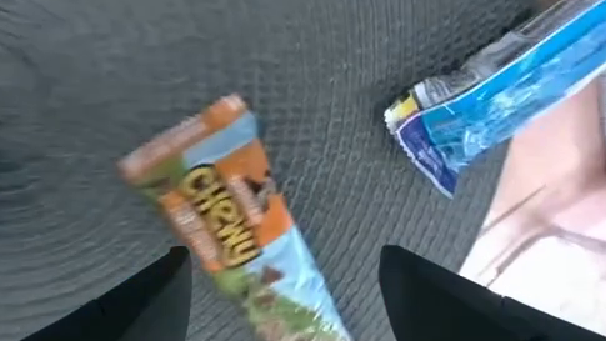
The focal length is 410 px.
Operator: Give the along-axis distance from the fingertip plane to the orange-and-blue bar at <240, 246>. Give it in mm. No need to be exact. Answer in a sentence.
Robot: I'd say 19 millimetres.
Operator: Align with the orange-and-blue bar at <240, 246>: left or right? Tell me briefly.
Robot: Should be left.
